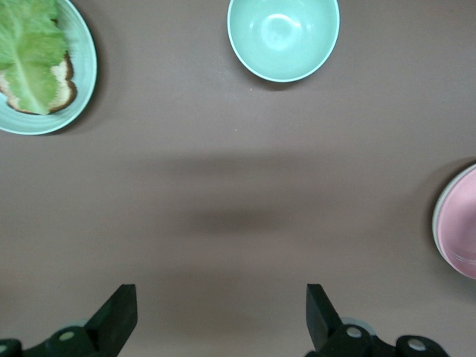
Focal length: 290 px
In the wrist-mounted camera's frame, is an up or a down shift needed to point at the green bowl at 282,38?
up
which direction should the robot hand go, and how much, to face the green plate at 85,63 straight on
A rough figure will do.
left by 20 centimetres; up by 20 centimetres
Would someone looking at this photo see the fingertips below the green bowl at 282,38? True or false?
true
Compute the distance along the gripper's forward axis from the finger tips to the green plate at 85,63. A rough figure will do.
25 centimetres
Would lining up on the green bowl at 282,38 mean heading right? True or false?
true
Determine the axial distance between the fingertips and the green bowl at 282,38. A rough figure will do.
24 centimetres
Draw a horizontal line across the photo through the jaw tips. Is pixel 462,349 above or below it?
below
